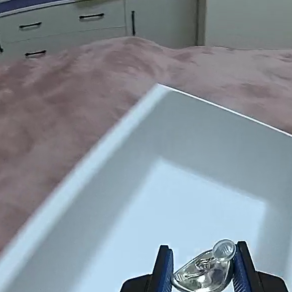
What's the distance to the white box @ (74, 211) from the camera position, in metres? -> 0.216
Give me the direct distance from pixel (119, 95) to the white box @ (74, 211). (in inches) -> 11.6
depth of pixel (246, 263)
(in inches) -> 3.8
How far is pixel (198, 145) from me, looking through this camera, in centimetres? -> 35.0
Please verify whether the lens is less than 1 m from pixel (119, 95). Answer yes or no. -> yes
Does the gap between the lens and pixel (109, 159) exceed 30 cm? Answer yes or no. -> no
